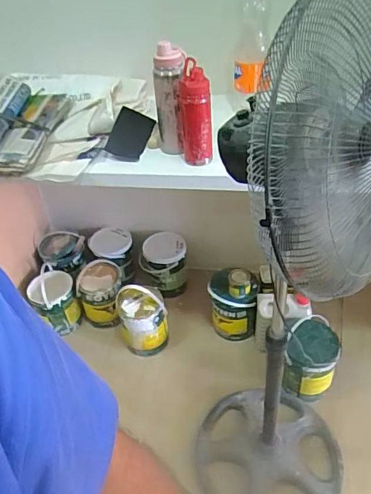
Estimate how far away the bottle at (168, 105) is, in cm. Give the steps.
Endpoints: (169, 41), (166, 153)
True size ≈ 27.5 cm
Apparent size = √((169 − 166)² + (153 − 41)²) = 112 px
Focal length ≈ 440 px
Distance = focal length × true size ÷ apparent size = 440 × 27.5 ÷ 112 = 108.0 cm
